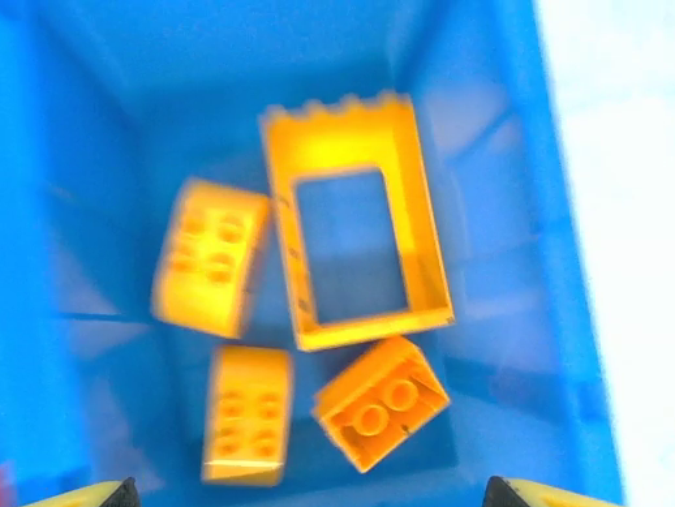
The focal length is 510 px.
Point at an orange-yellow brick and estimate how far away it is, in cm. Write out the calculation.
Position in the image: (218, 228)
Endpoints: (193, 328), (226, 187)
Apparent size = √((226 - 193)² + (328 - 187)²) = 145 px
True size ≈ 6.1 cm
Depth = focal length · true size / apparent size = 510 · 6.1 / 145 = 21.5 cm
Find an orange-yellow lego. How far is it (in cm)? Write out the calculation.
Position in the image: (388, 394)
Endpoints: (332, 440), (427, 362)
Apparent size = √((427 - 332)² + (440 - 362)²) = 123 px
True size ≈ 5.1 cm
Depth = focal length · true size / apparent size = 510 · 5.1 / 123 = 21.1 cm
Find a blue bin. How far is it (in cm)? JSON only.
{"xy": [64, 116], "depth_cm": 16.8}
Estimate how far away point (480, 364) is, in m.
0.19
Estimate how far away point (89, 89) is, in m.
0.20
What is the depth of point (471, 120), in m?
0.17
